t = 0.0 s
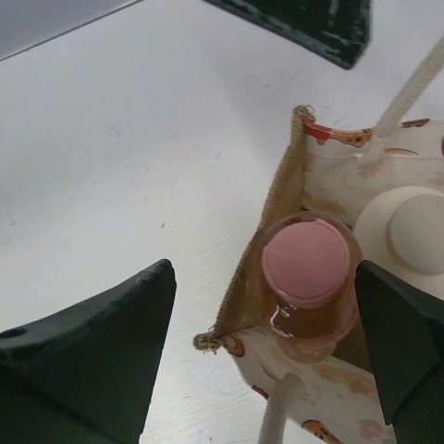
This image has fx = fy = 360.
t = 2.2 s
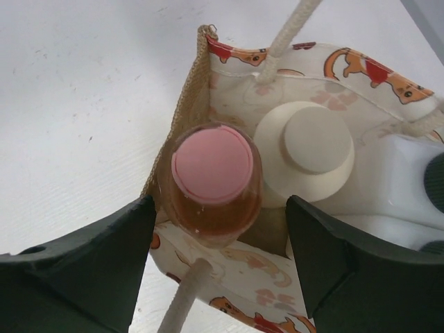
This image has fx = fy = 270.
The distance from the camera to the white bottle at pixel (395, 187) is 13.8 centimeters.
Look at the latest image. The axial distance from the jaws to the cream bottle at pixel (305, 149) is 2.2 centimeters.
